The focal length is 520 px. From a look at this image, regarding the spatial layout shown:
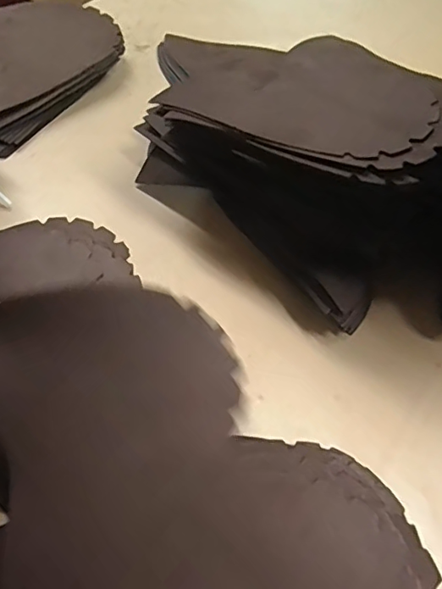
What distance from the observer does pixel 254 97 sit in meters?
0.496

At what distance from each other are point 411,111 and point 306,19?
1.470 ft

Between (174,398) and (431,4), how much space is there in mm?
822

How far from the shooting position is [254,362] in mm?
505

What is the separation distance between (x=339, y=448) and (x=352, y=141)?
269 mm

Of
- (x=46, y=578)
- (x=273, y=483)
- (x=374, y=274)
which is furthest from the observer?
(x=374, y=274)

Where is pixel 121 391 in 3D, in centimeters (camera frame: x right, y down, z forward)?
(-8.1, 7.9, 42.6)

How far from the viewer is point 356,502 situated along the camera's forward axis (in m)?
0.412

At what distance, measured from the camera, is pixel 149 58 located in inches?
28.95

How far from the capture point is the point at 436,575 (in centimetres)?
41.0

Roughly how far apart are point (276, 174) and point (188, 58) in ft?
0.979

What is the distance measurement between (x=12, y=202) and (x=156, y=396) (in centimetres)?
29.9

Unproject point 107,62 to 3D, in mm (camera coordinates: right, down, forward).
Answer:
(-153, -314, 673)

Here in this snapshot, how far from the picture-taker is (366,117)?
47.6 centimetres

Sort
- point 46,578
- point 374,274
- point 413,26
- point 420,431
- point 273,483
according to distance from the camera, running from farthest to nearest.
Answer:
point 413,26 → point 374,274 → point 420,431 → point 273,483 → point 46,578

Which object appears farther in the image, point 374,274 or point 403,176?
point 374,274

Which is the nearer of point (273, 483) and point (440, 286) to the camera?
point (273, 483)

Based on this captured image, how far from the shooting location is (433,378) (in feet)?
1.686

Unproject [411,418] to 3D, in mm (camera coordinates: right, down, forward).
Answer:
(175, 112, 492)

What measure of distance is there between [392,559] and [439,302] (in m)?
0.238

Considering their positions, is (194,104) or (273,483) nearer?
(273,483)

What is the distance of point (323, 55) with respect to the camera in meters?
0.560

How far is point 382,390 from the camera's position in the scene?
50.6cm
